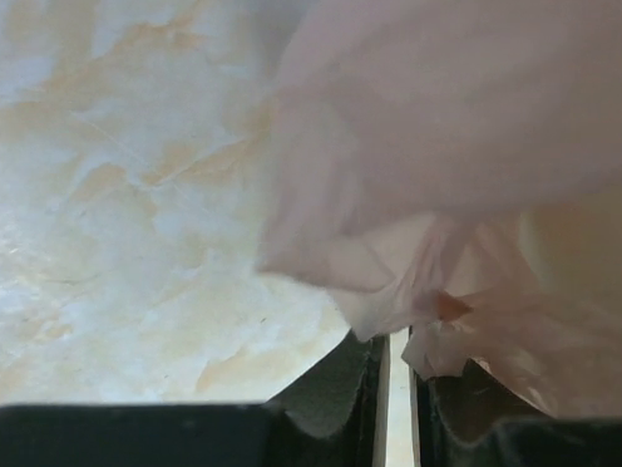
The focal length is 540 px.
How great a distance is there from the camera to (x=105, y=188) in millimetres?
148

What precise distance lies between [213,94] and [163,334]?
0.239ft

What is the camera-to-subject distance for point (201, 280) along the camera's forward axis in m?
0.165

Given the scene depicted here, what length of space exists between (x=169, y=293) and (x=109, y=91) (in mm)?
58

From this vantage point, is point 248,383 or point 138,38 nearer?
point 138,38

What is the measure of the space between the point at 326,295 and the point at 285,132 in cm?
5.5

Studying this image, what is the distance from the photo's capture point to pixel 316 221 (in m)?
0.169

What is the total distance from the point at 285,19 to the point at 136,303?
89 millimetres

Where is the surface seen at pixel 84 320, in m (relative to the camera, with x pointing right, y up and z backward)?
(-0.062, -0.024, -0.162)

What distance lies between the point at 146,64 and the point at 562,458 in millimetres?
131

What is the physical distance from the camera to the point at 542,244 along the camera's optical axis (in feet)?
0.688

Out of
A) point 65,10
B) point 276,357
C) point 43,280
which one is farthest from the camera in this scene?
point 276,357

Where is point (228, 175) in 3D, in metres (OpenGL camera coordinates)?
(-0.022, 0.016, -0.154)

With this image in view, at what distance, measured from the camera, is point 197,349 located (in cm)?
17.5

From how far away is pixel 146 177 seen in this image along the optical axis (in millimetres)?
149

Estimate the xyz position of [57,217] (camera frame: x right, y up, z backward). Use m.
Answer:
(-0.063, 0.004, -0.149)

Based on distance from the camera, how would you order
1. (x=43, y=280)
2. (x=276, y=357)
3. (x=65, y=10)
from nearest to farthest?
(x=65, y=10) < (x=43, y=280) < (x=276, y=357)

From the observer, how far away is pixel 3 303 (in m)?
0.155

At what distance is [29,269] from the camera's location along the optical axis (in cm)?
15.3

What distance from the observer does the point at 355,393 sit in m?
0.088

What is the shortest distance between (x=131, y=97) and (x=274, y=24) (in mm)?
39

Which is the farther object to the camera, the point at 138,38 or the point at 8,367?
the point at 8,367

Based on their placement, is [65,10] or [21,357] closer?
[65,10]
